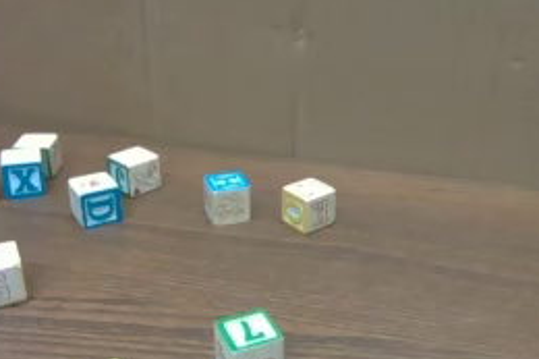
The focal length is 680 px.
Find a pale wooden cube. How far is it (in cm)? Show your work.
Location: (307, 196)
Edges: (308, 179), (308, 233)
Span in the image = 233 − 179 = 54 px
True span ≈ 4.2 cm
Distance = focal length × true span ÷ span in the image = 680 × 4.2 ÷ 54 = 52.9 cm
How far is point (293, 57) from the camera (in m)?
0.608
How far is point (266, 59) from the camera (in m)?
0.614
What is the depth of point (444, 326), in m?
0.424
